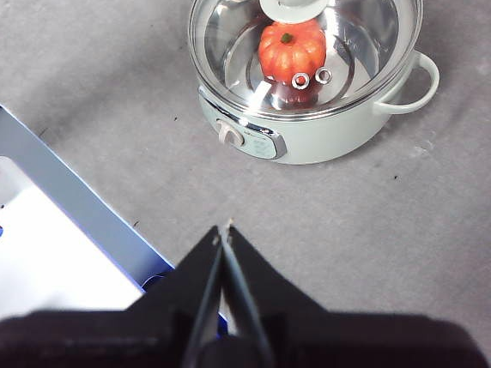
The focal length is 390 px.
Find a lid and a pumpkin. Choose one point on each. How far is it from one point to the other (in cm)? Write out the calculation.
Lid: at (233, 17), depth ≈ 49.6 cm
Pumpkin: at (288, 51), depth ≈ 43.4 cm
Difference in the image plane ≈ 8.5 cm
Depth difference = 49.6 − 43.4 = 6.2 cm
Straight-line distance = √(difference in the image plane² + depth difference²) = √(8.5² + 6.2²) = 10.5 cm
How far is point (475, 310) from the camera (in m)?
0.399
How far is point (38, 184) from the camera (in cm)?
56.2
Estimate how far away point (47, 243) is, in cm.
52.3
